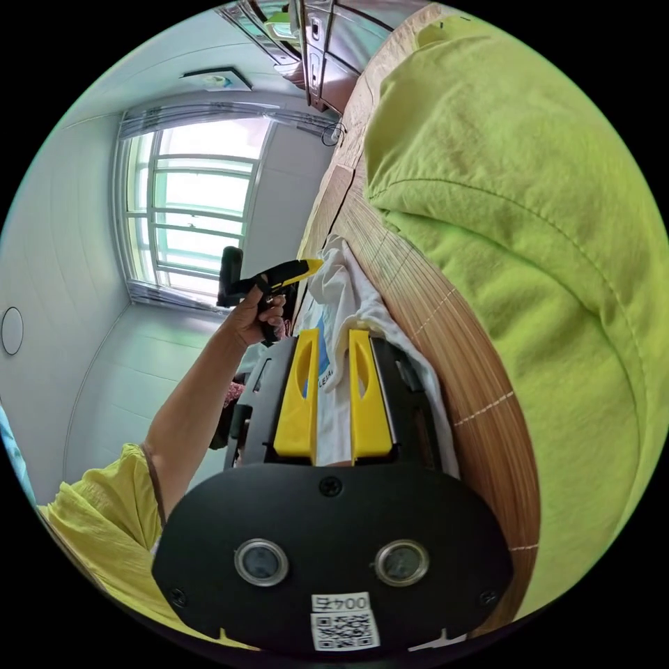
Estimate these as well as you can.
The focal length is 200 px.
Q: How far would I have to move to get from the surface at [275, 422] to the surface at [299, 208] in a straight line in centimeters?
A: around 242.6 cm
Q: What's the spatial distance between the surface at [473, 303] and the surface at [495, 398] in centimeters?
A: around 4.8 cm
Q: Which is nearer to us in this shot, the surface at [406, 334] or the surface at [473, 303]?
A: the surface at [473, 303]
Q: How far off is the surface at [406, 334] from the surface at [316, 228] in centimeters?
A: around 87.9 cm
